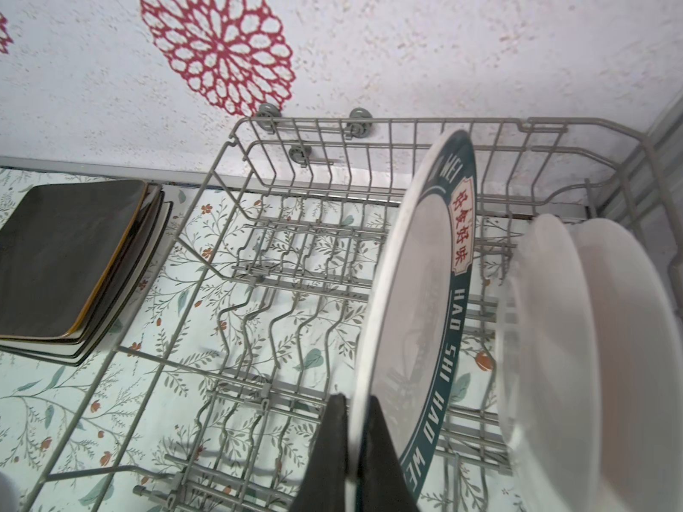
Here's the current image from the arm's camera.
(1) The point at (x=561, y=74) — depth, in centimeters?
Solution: It's roughly 25.0 centimeters from the lens.
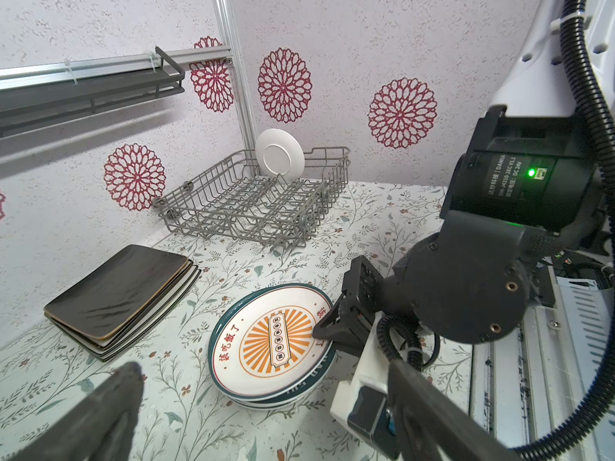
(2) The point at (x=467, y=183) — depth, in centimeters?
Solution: It's roughly 21.7 centimeters from the lens.
